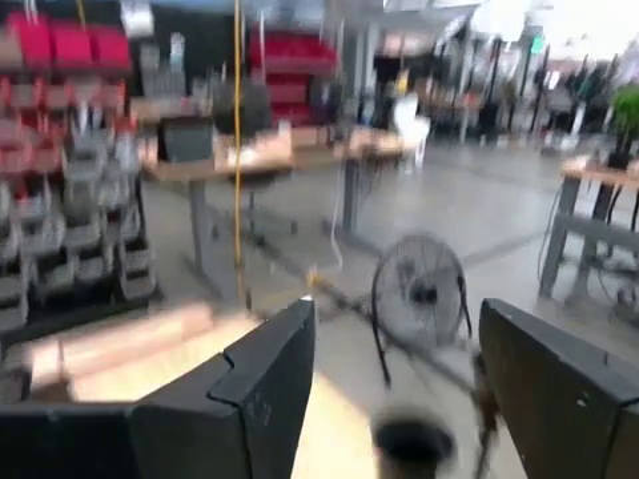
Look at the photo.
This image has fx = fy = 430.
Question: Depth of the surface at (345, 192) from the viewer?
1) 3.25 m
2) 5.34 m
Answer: 1) 3.25 m

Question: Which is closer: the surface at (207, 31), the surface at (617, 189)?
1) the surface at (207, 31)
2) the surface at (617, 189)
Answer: 2) the surface at (617, 189)

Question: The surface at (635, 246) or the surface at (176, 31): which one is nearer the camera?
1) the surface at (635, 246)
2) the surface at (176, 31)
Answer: 1) the surface at (635, 246)

